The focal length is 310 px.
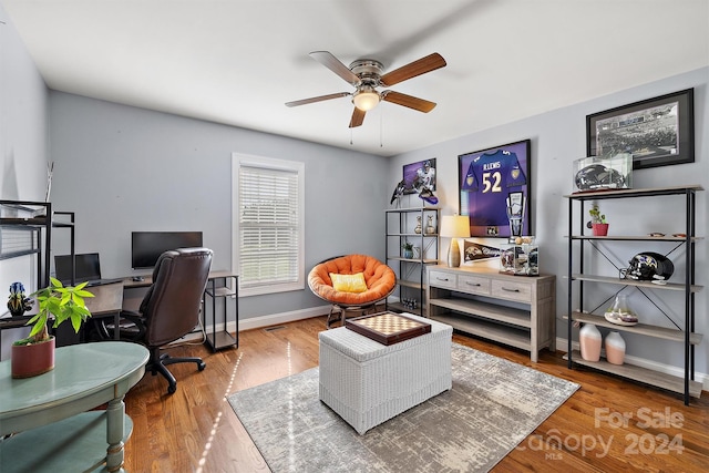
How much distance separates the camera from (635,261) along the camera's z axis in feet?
8.24

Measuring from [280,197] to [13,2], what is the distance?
273 centimetres

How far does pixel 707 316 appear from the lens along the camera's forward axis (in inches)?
93.9

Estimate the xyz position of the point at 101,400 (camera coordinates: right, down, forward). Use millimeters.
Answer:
(-919, 595, 1116)

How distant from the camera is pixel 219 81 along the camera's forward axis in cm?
262

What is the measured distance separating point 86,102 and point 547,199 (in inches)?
186

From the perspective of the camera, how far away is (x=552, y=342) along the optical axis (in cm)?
319

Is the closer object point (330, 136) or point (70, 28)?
point (70, 28)

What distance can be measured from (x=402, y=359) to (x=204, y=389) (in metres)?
1.60

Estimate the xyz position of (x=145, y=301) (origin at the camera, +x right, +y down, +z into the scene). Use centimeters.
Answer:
(-156, 49, 229)

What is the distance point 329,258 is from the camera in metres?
4.60

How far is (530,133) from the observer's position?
3.41 metres

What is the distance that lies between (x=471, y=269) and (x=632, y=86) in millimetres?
2206

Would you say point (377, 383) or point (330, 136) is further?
point (330, 136)

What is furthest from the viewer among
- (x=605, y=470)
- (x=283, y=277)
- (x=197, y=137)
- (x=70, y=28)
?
(x=283, y=277)

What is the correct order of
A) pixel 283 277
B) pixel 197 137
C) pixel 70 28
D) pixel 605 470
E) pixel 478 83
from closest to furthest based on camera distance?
1. pixel 605 470
2. pixel 70 28
3. pixel 478 83
4. pixel 197 137
5. pixel 283 277

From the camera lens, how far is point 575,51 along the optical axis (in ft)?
7.11

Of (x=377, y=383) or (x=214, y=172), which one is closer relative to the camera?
(x=377, y=383)

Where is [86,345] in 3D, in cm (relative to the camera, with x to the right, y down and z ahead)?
(-124, 50, 142)

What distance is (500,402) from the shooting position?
221 cm

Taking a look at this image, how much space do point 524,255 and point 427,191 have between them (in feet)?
5.44

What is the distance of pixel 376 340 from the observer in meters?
2.06

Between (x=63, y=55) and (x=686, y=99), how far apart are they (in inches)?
187
